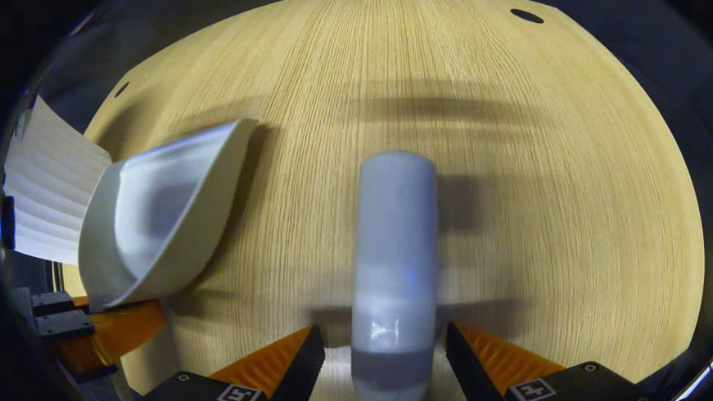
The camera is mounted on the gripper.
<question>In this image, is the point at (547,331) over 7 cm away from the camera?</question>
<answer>yes</answer>
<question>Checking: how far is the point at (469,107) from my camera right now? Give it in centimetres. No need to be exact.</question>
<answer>19 cm</answer>
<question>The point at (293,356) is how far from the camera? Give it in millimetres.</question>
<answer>100 mm</answer>
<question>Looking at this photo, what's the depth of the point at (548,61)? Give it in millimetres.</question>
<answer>200 mm</answer>
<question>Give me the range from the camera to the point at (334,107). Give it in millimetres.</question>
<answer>209 mm</answer>
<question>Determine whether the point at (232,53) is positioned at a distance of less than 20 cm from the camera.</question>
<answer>no</answer>
